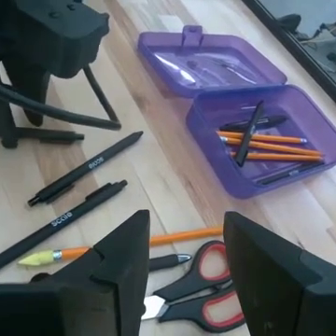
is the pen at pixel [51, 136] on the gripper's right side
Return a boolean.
False

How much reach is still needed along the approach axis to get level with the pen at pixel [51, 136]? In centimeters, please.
The pen at pixel [51, 136]: 19.7 centimeters.

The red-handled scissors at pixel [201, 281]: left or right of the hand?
That's right.

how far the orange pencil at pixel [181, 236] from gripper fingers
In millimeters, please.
The gap is 183 millimeters.

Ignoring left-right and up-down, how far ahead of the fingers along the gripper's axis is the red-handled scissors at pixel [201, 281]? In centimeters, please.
Estimated 11.8 centimeters.

